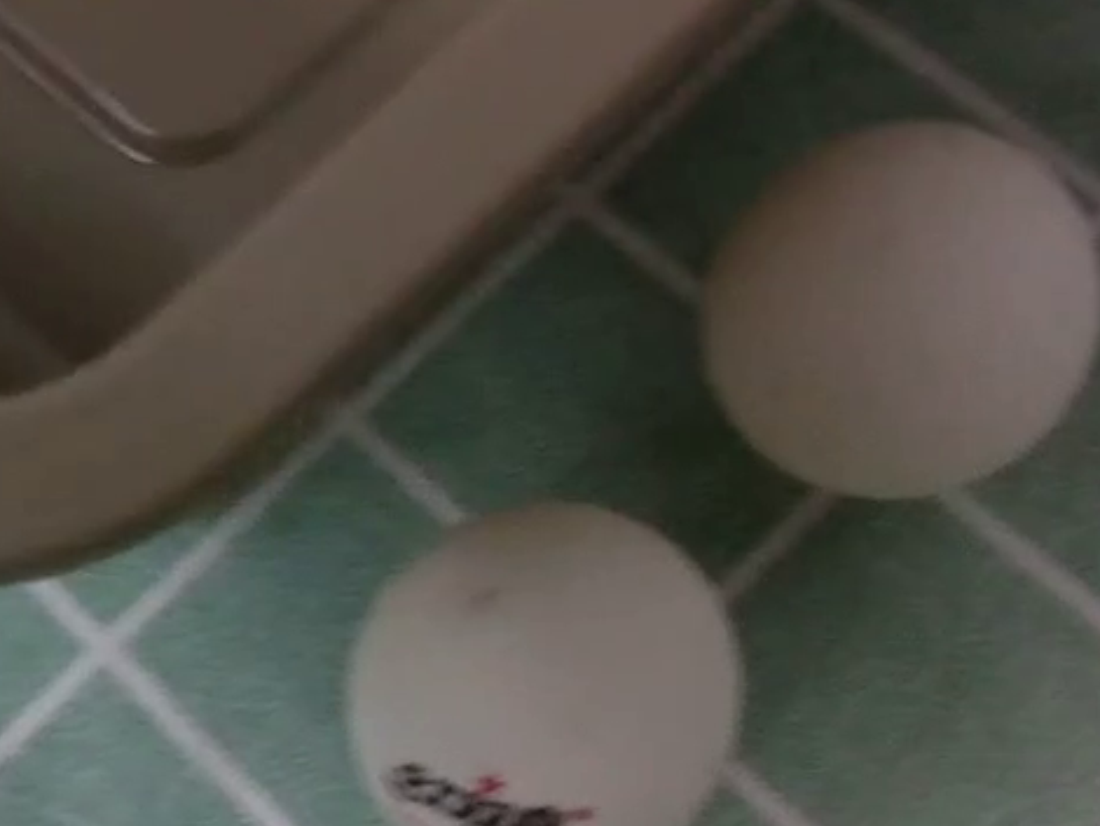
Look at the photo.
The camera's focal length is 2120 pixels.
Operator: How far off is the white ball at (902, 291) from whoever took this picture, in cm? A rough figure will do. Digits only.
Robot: 19
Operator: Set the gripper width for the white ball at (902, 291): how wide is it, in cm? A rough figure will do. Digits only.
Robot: 4
